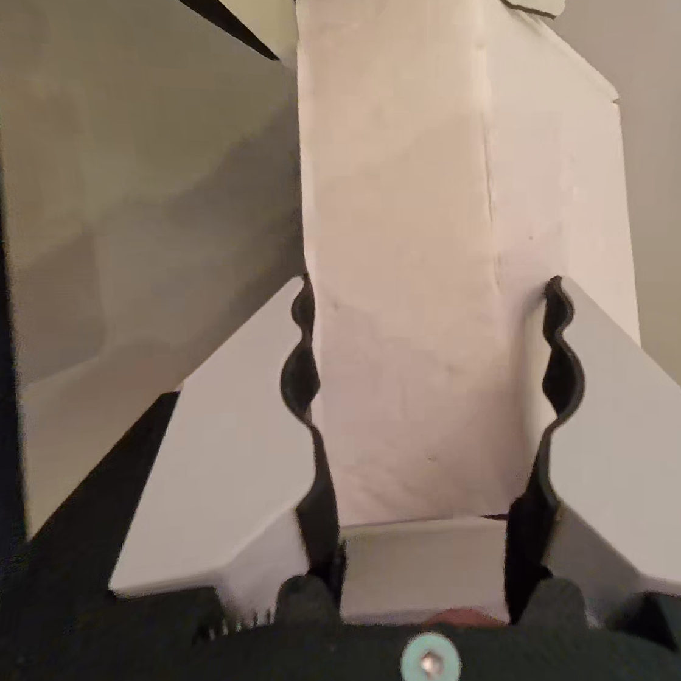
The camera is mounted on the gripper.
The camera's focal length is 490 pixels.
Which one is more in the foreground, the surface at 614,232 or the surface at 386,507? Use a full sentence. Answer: Comparing the surface at 614,232 with the surface at 386,507, the nearer to the camera is the surface at 386,507.
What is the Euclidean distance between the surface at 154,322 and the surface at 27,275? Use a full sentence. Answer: Taking depth into account, the surface at 154,322 and the surface at 27,275 are 2.5 inches apart.
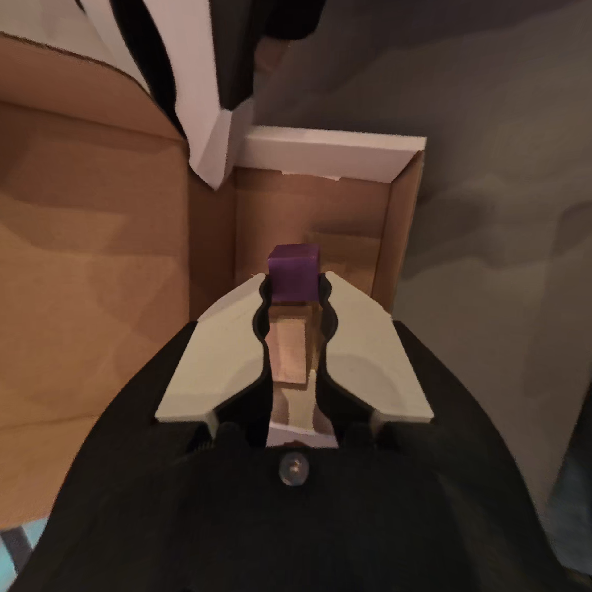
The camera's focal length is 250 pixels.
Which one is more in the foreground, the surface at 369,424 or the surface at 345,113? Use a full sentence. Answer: Comparing the surface at 369,424 with the surface at 345,113, the nearer to the camera is the surface at 369,424.
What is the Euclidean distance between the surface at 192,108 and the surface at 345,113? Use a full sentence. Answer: Taking depth into account, the surface at 192,108 and the surface at 345,113 are 4.0 inches apart.
